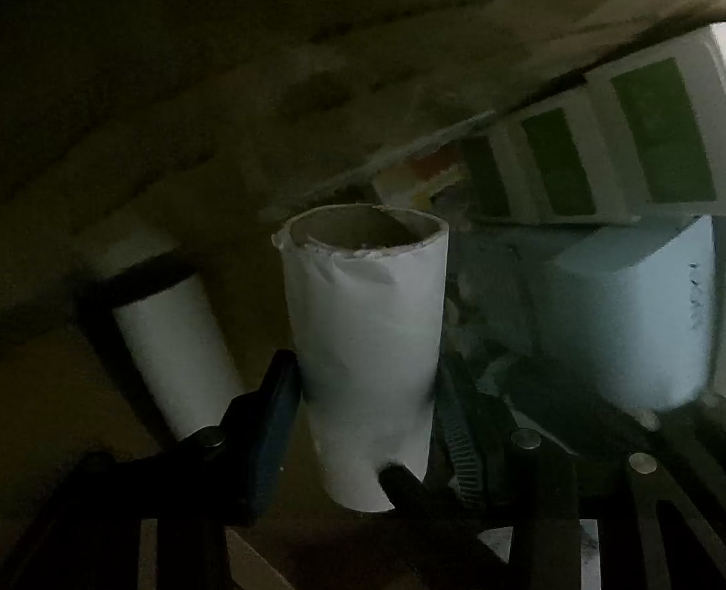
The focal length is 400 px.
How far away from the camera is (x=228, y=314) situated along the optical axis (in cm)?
21.3

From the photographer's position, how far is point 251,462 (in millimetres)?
72

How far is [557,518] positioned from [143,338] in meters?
0.176

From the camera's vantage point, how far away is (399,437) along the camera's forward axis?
0.106 meters

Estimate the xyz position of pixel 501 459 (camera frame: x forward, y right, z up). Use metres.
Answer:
(0.073, 0.027, -0.034)

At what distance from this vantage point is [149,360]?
171mm

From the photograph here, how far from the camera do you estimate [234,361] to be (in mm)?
217

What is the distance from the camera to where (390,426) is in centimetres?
10.3

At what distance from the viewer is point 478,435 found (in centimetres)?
8.1

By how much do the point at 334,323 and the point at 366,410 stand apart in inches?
0.99

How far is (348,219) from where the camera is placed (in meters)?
0.115

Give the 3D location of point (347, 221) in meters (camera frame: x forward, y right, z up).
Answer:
(0.115, -0.005, 0.021)

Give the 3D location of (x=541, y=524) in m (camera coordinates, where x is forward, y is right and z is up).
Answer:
(0.053, 0.028, -0.038)

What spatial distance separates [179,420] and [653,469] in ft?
0.643

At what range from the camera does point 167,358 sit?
0.569ft
